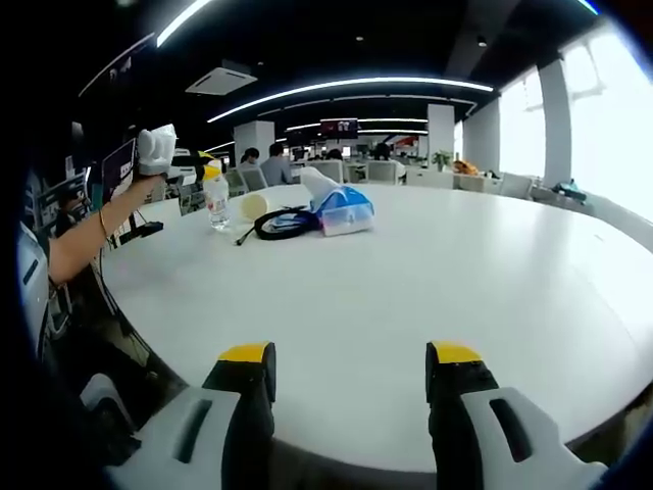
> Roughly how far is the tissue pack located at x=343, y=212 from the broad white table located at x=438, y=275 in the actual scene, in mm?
211 mm
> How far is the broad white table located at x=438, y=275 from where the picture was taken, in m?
0.257 m
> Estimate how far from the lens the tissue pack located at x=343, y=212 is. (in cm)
39.7 cm
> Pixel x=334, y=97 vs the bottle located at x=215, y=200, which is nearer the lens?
the bottle located at x=215, y=200
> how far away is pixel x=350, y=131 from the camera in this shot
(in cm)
392.2 cm
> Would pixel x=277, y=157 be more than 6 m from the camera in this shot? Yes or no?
no
